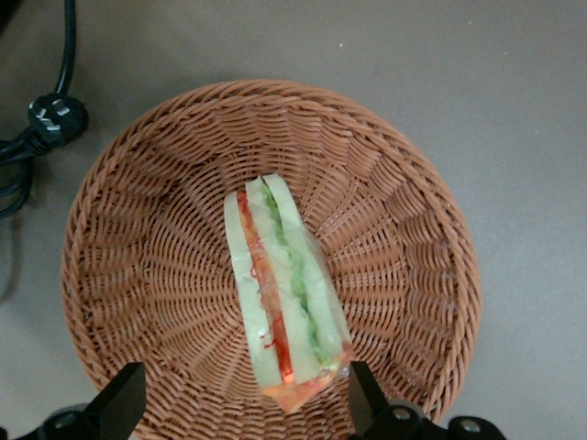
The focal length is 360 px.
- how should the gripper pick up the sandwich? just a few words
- gently, without squashing it
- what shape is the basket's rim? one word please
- round
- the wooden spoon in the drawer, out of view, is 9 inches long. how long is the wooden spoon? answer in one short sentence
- the wooden spoon is 9 inches long.
- Distance of the sandwich at (280, 293) from the lens? Round it.
- ~19 centimeters.
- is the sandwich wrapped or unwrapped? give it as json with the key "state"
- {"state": "wrapped"}
